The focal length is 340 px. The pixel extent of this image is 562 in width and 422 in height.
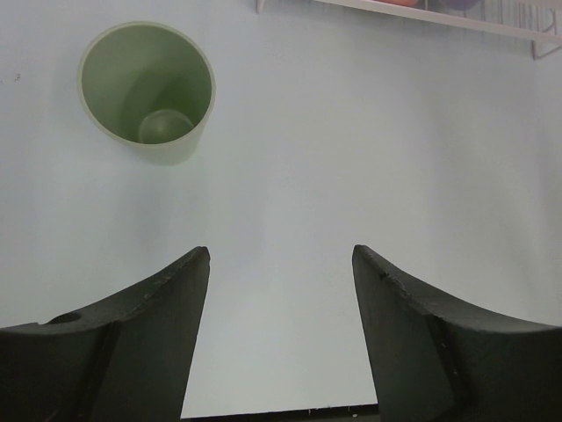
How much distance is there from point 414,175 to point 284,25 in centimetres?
23.0

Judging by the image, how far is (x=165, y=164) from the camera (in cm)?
34.6

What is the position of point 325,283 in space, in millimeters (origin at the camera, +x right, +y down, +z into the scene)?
(46, 77, 379)

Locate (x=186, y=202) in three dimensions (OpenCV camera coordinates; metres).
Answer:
(-0.099, -0.011, 0.349)

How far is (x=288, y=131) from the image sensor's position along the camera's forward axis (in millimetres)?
380

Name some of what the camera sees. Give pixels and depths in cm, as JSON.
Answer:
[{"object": "upright pale green cup", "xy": [147, 90], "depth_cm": 30.7}]

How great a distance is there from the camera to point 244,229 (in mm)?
362

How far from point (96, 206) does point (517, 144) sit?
0.513 meters

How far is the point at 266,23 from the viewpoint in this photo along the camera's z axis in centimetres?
38.2

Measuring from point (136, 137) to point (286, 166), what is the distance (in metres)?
0.156

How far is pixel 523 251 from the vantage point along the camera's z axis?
1.450 ft

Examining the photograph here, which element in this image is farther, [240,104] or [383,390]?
[240,104]

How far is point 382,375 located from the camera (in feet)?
0.357

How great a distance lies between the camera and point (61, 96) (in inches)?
12.91

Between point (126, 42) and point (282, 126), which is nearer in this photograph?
point (126, 42)

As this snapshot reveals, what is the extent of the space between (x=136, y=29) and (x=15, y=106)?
17.8 cm

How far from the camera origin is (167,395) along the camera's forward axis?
9.8 cm

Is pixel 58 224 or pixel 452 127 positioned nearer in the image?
pixel 58 224
